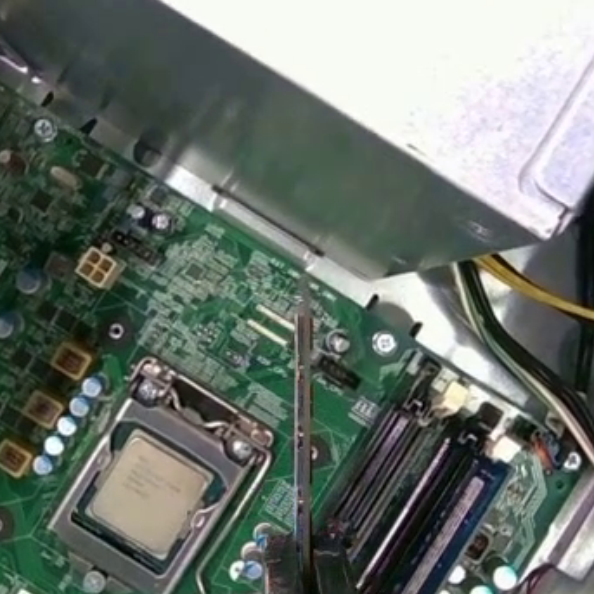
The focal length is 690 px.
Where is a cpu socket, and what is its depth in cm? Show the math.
Position in the image: (158, 485)
Opposite edges: (111, 581), (215, 397)
Size in pixels = √((215 - 111)² + (581 - 397)²) = 211 px
Physical size ≈ 6.9 cm
Depth = focal length × physical size / size in pixels = 690 × 6.9 / 211 = 22.6 cm
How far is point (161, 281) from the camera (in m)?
0.228
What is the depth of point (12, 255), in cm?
22.9
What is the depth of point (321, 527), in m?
0.222
